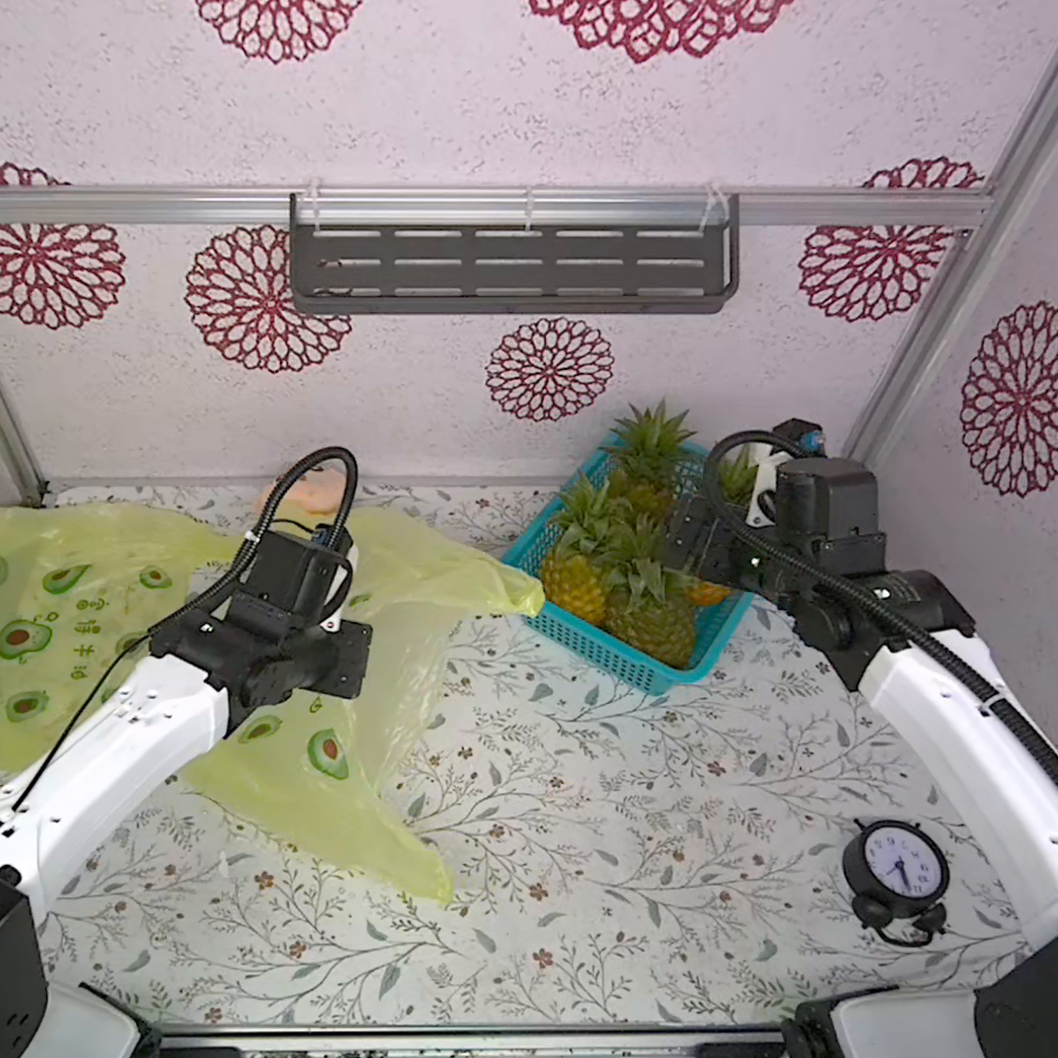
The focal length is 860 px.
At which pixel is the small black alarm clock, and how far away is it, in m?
(892, 872), 0.858 m
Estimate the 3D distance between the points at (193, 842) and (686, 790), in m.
0.54
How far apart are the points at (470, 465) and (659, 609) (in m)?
0.42
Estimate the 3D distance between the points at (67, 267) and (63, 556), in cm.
36.6
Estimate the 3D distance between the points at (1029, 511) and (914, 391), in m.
0.25
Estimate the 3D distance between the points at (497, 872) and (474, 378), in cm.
62.7
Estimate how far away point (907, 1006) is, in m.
0.58
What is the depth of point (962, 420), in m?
1.05
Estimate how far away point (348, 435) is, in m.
1.22
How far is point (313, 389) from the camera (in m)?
1.17
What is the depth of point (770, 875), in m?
0.89
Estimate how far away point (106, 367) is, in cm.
112.8
